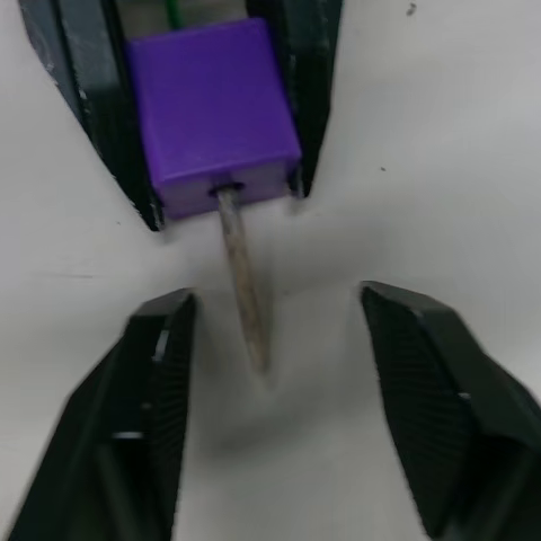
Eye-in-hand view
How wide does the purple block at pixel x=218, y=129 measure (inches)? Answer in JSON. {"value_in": 1.1}
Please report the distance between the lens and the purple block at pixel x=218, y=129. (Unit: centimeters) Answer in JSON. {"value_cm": 8.1}
